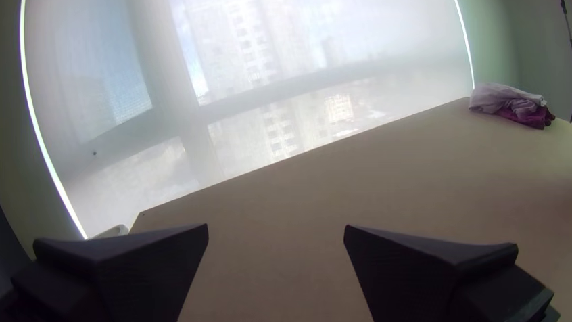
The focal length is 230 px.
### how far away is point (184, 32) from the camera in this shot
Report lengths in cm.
54.0 cm.

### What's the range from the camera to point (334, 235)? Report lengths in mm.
256 mm, roughly.

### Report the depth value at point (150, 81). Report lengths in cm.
Depth: 55.4 cm.

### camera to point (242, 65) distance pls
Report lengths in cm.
Point (242, 65) sits about 61.4 cm away.

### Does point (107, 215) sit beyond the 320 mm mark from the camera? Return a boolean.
true

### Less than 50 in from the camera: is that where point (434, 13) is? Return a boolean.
true

